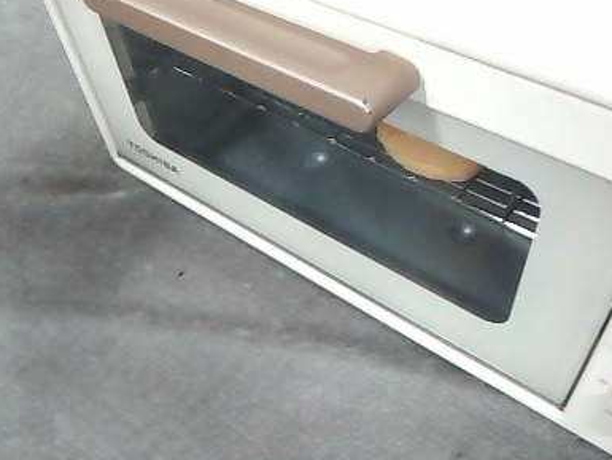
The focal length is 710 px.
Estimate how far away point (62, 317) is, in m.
0.434
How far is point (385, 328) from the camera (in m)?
0.393
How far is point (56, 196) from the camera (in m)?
0.491
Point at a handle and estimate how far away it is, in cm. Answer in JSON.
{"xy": [352, 85], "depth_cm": 21.8}
